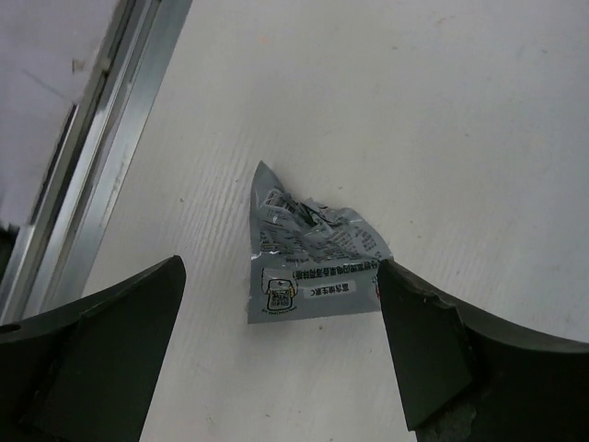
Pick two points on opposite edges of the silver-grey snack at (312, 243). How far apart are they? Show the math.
Real size ≈ 8.4 cm
Opposite edges: (251, 242), (385, 245)
Size in the image = √((385 - 251)² + (245 - 242)²) = 134 px
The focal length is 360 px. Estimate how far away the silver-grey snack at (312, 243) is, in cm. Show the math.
Distance = focal length × real size / size in the image = 360 × 8.4 / 134 = 22.6 cm
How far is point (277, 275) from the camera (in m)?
0.224
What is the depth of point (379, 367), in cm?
22.8
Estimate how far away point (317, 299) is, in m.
0.213
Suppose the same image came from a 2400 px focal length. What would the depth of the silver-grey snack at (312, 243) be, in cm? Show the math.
Distance = focal length × real size / size in the image = 2400 × 8.4 / 134 = 150.4 cm
